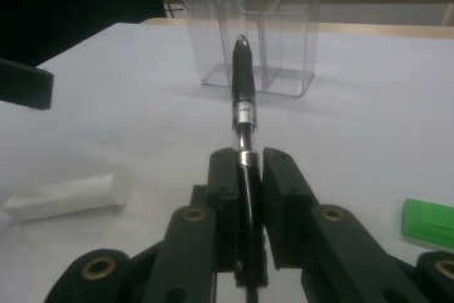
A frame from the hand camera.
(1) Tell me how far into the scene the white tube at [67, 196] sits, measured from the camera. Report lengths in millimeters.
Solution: Approximately 207 mm.
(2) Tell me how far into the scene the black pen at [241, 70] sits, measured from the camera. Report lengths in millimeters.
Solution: Approximately 135 mm.
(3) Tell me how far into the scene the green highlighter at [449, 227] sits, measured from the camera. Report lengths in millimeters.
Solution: Approximately 153 mm.
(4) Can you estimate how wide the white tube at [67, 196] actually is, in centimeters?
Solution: 2.4 cm wide.
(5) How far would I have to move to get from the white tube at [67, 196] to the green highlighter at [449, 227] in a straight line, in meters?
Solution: I'd say 0.252 m.
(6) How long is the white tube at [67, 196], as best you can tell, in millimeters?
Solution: Probably 94 mm.
